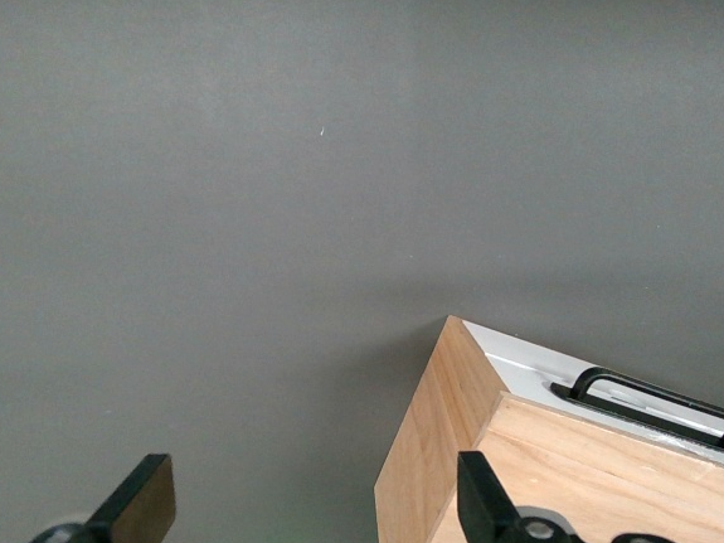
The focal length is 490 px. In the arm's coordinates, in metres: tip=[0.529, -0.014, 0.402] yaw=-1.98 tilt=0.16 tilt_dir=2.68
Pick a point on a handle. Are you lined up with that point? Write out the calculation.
Handle: at (659, 403)
Where the gripper would land: (341, 265)
Offset right in the image ≈ 0.309 m
Offset up in the image ≈ -0.120 m
Image right, in the arm's axes = (cos(yaw), sin(yaw)) = (cos(-1.98), sin(-1.98)) = (-0.398, -0.917)
Image up, in the arm's axes = (-sin(yaw), cos(yaw)) = (0.917, -0.398)
Move = offset right * image right + offset up * image up = 0.309 * (-0.398, -0.917) + (-0.120) * (0.917, -0.398) = (-0.233, -0.236) m
New position = tip + move = (0.529, -0.014) + (-0.233, -0.236) = (0.296, -0.250) m
Distance to move = sqrt((-0.233)^2 + (-0.236)^2) = 0.332 m
Lined up (within 0.02 m)? 0.332 >= 0.02, so no
